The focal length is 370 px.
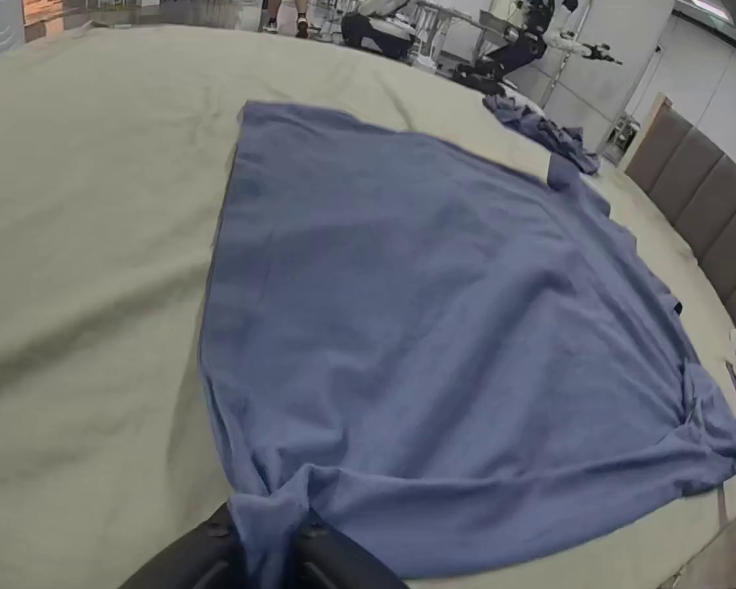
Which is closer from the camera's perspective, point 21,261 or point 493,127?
point 21,261

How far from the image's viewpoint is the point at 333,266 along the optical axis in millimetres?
232

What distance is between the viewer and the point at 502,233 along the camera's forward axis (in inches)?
13.48

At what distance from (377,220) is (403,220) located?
2.3cm

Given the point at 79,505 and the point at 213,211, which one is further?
the point at 213,211

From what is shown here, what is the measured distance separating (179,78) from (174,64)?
0.096 m

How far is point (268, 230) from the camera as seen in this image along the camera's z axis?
23.4 cm

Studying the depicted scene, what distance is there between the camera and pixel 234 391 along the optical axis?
0.503ft

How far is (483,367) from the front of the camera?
0.221 metres

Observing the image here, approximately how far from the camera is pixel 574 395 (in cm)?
24.0

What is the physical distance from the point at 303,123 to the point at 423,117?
10.67 inches

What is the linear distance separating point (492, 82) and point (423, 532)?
2821mm

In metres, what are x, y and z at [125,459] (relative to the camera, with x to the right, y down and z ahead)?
(-0.095, 0.066, 0.117)

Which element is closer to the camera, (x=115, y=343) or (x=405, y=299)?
(x=115, y=343)

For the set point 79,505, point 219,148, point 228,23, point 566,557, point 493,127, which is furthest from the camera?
point 228,23

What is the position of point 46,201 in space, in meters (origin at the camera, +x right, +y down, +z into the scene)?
(-0.221, -0.078, 0.193)

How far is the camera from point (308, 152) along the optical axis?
328 mm

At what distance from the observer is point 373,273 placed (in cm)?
24.2

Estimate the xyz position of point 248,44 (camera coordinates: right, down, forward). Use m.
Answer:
(-0.213, -0.543, 0.664)

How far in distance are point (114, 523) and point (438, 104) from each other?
30.54 inches

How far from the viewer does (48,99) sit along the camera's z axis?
311 mm

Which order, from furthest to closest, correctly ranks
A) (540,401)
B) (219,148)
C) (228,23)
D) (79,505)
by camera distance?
(228,23), (219,148), (540,401), (79,505)

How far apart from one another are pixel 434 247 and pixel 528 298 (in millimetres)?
84
